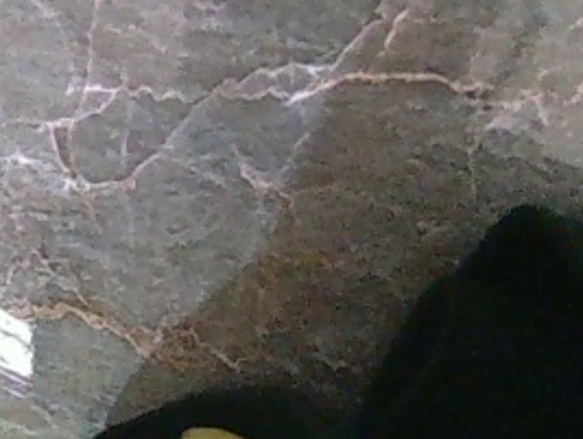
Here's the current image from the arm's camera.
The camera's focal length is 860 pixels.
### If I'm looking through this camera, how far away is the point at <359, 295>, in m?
Maybe 0.091 m.

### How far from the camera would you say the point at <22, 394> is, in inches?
3.8 in, roughly.

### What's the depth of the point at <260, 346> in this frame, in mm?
93 mm.

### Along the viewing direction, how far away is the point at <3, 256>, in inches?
The point at <3, 256> sits about 3.5 in away.

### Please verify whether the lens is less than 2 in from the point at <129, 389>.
no

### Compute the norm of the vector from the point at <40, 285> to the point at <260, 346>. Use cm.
They're about 2.5 cm apart.

